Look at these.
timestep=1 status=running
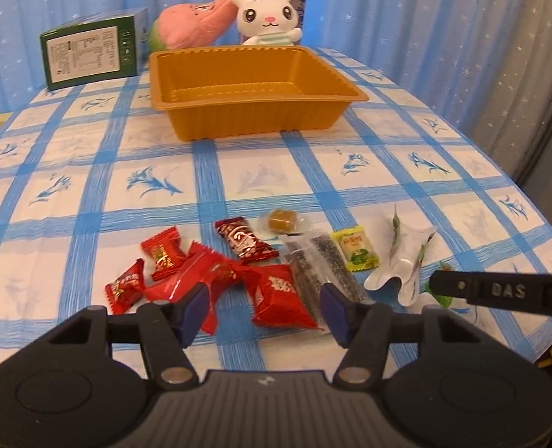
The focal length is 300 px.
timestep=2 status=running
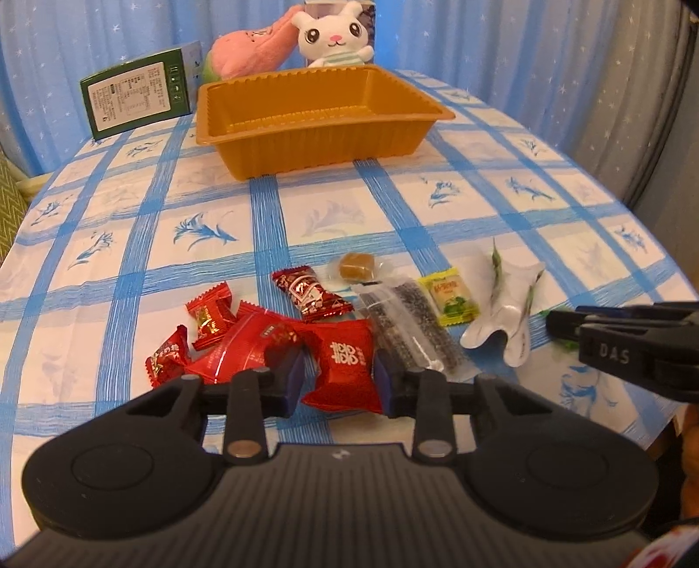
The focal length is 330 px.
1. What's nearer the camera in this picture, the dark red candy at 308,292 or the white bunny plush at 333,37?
the dark red candy
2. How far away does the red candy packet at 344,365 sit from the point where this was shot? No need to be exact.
15 centimeters
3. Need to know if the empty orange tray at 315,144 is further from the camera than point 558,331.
yep
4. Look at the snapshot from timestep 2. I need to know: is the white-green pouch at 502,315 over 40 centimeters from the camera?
nope
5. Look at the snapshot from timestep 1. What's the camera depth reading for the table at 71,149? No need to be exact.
31 centimeters
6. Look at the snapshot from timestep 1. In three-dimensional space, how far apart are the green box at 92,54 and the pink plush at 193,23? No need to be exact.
22 centimeters
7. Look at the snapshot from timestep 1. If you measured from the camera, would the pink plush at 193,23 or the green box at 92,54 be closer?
the green box
